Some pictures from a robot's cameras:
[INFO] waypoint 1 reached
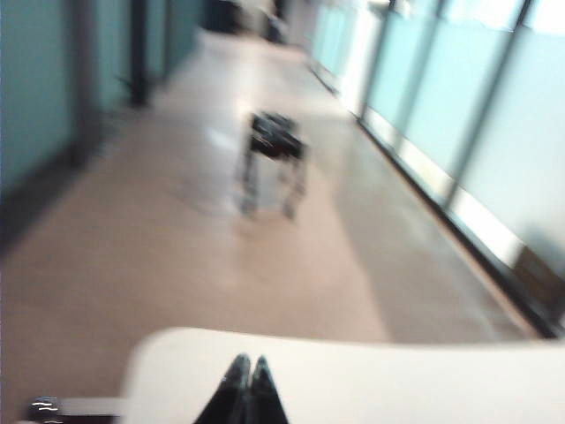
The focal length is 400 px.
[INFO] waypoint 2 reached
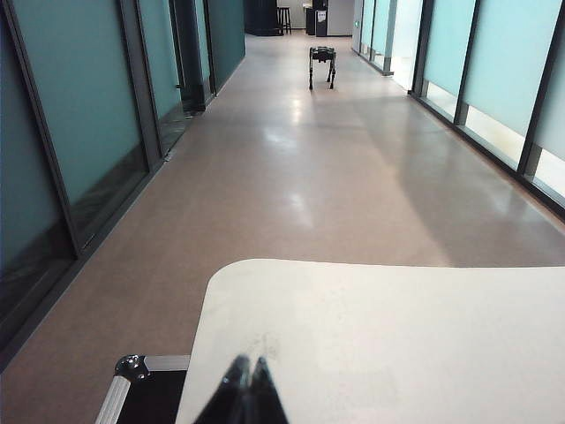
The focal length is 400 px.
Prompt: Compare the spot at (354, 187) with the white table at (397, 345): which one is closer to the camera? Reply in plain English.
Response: The white table at (397, 345) sits closer.

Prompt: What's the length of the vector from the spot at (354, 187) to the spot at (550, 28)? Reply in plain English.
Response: I'd say 1.34 m.

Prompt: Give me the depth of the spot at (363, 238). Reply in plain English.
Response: It's about 1.89 m away.

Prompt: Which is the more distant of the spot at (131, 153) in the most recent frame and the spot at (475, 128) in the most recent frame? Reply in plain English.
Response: The spot at (475, 128) in the most recent frame is farther.

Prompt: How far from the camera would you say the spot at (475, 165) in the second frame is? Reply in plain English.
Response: Roughly 2.71 m from the viewpoint.

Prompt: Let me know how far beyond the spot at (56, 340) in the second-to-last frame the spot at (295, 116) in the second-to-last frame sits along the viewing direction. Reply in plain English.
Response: Roughly 3.15 m.

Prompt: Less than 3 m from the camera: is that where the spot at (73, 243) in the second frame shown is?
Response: yes

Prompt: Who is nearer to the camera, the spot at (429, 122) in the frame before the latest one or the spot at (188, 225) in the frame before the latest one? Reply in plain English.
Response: The spot at (188, 225) in the frame before the latest one, it seems.

